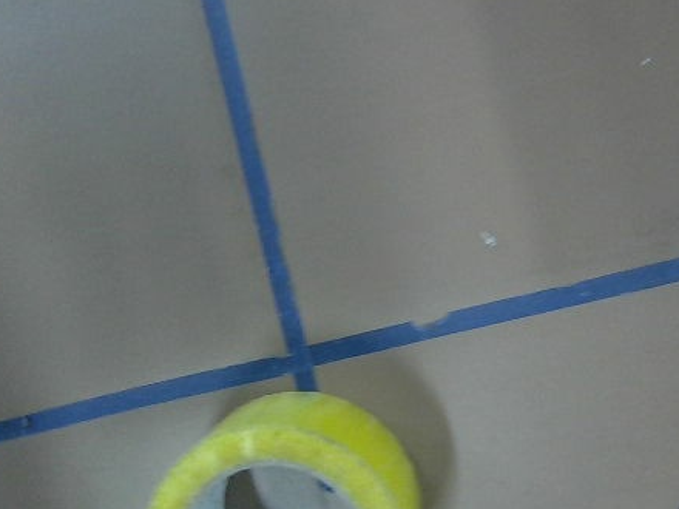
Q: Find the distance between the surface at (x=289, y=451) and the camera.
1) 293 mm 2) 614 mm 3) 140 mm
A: 1)
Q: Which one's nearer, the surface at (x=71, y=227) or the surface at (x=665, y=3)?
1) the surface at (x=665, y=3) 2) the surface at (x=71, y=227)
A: 1)
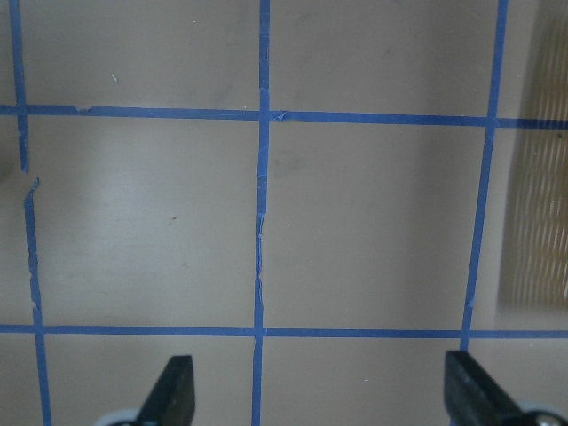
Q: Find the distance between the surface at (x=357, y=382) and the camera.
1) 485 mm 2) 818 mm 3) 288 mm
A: 1)
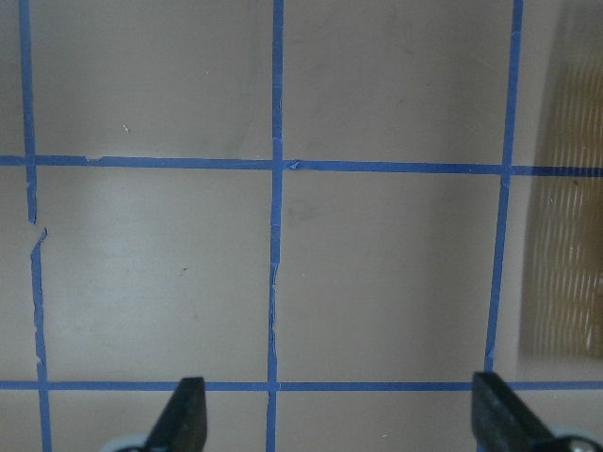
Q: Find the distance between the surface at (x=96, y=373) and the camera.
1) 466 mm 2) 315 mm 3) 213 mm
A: 1)
